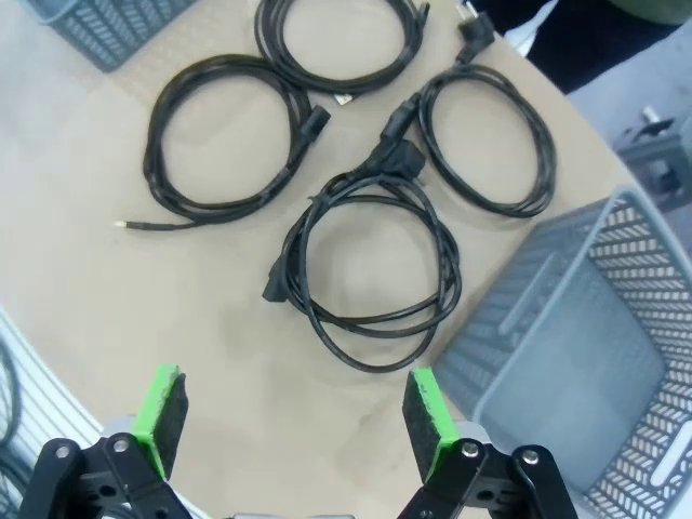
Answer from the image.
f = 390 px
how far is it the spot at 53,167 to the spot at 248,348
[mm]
My estimate is 285 millimetres.
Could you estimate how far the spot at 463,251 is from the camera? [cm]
Roughly 35.7 centimetres.
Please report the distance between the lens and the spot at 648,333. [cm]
The camera is 37.0 centimetres from the spot at 648,333.
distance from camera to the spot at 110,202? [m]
Around 0.330 metres.
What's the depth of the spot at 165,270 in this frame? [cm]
Maybe 33.3 centimetres.
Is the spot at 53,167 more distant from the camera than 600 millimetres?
No.
